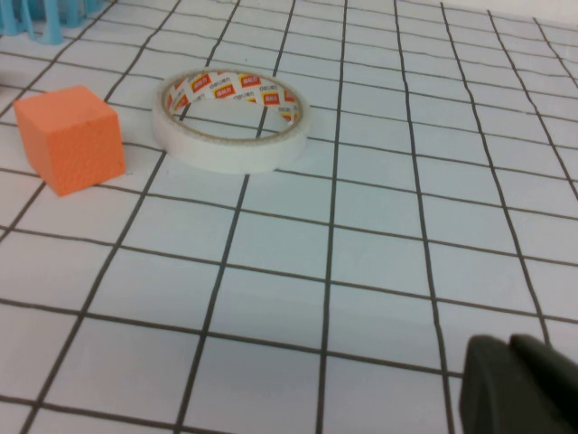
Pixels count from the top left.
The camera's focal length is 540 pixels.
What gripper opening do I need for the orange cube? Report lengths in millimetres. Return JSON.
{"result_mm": 51}
